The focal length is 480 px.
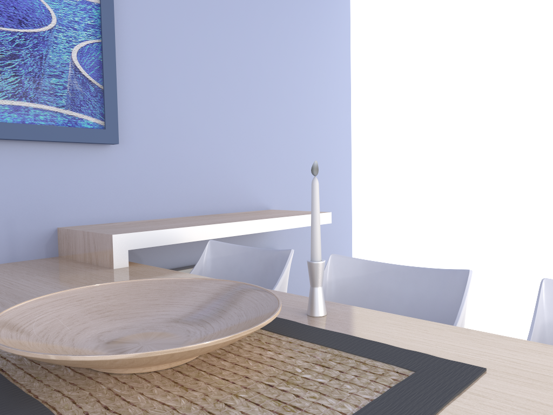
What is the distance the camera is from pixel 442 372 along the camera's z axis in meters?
0.74

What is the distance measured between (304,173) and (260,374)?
8.14ft

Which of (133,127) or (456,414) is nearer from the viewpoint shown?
(456,414)

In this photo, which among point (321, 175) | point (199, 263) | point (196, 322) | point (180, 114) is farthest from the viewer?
point (321, 175)

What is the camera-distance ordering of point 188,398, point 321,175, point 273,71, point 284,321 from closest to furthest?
point 188,398, point 284,321, point 273,71, point 321,175

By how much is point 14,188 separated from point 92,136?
370mm

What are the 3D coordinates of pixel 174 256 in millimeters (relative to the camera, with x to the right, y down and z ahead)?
(-518, 251, 2437)

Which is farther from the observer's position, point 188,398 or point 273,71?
point 273,71

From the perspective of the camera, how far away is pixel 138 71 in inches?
89.0

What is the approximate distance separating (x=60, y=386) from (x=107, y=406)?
0.11m

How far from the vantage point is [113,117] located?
210 centimetres

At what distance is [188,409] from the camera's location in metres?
0.64

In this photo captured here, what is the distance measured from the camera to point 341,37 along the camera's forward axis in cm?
344

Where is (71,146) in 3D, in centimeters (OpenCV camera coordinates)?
(-87, -26, 203)

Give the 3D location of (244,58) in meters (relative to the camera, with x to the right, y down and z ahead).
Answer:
(-0.18, -0.86, 2.76)

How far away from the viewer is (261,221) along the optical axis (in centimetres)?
224

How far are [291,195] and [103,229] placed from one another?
145 cm

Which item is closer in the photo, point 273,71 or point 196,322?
point 196,322

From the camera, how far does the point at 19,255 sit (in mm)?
1896

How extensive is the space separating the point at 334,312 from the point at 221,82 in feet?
6.04

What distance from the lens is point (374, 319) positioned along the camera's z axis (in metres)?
1.04

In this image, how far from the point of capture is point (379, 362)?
0.79 m

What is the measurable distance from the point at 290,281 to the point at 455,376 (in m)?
2.40
